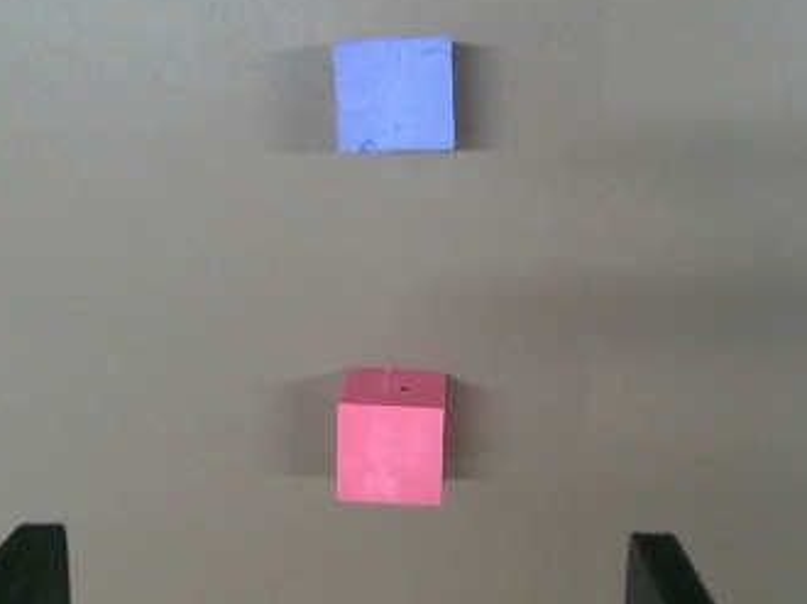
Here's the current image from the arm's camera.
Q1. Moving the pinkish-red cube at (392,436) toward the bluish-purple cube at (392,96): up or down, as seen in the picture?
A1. Up.

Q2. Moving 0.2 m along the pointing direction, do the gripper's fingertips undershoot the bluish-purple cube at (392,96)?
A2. Yes.

